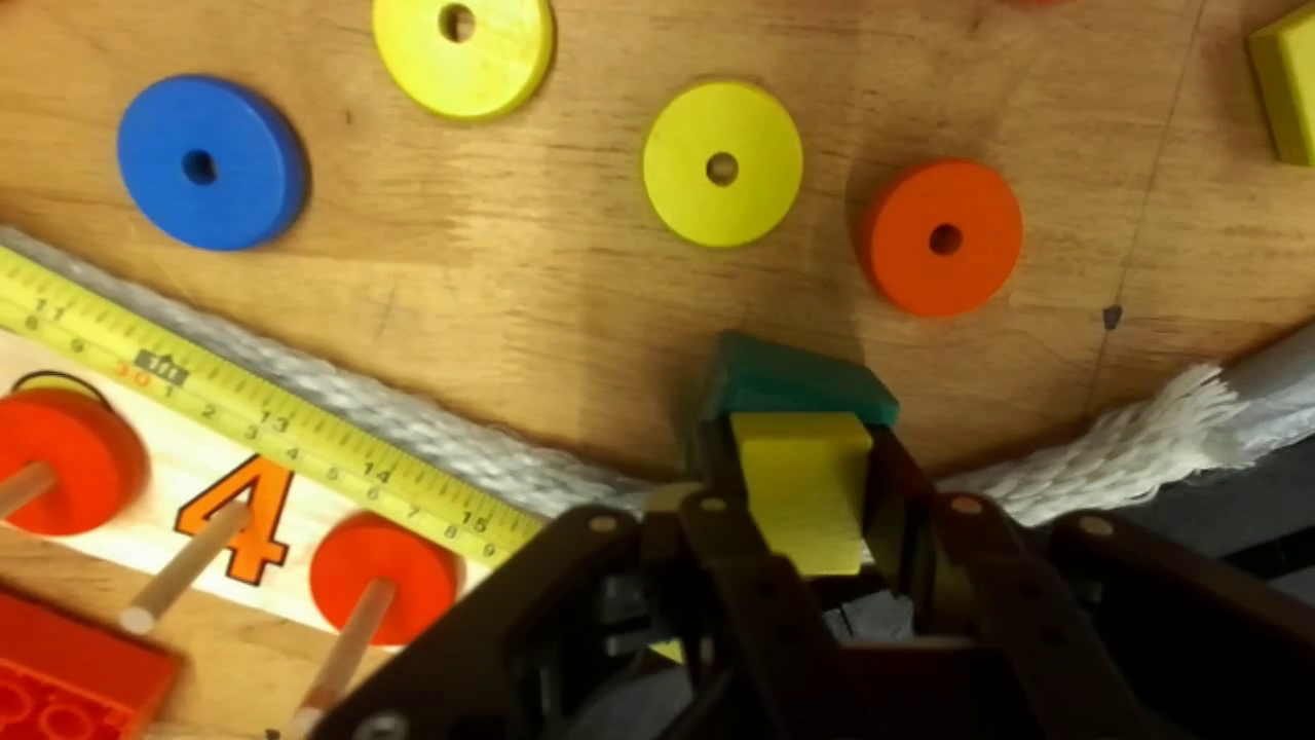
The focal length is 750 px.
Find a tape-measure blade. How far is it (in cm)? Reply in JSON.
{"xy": [257, 410], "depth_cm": 17.3}
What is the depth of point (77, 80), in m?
0.169
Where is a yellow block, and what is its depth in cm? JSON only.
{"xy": [806, 493], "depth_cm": 15.5}
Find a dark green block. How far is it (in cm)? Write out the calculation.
Location: (791, 378)
Edge pixels: (709, 375), (882, 383)
Apparent span = sqrt((882 - 709)^2 + (383 - 375)^2) = 173 px
Physical span ≈ 4.1 cm
Distance = focal length * physical span / apparent span = 750 * 4.1 / 173 = 17.8 cm
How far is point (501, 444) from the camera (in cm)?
19.4
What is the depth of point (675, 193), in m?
0.169
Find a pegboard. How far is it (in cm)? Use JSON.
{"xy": [170, 444], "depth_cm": 18.8}
